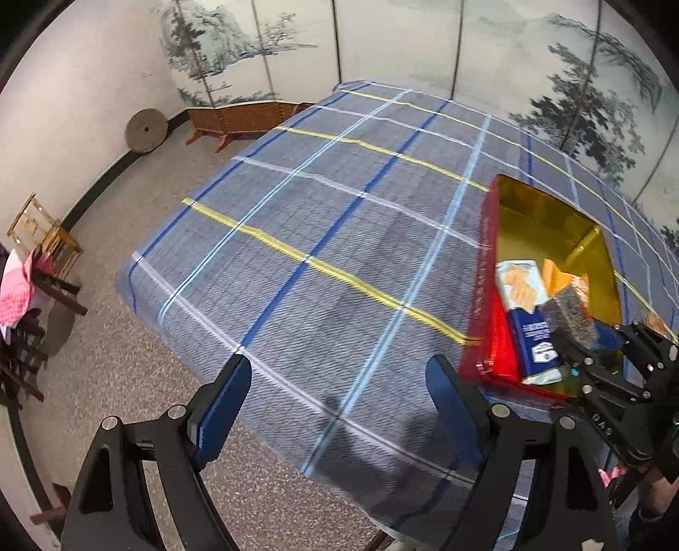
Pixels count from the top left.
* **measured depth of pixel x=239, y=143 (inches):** 64.2
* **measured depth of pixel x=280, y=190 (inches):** 12.3
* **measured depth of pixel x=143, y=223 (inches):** 51.8
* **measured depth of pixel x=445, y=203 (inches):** 11.3
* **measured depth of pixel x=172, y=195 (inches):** 55.8
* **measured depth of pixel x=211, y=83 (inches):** 46.1
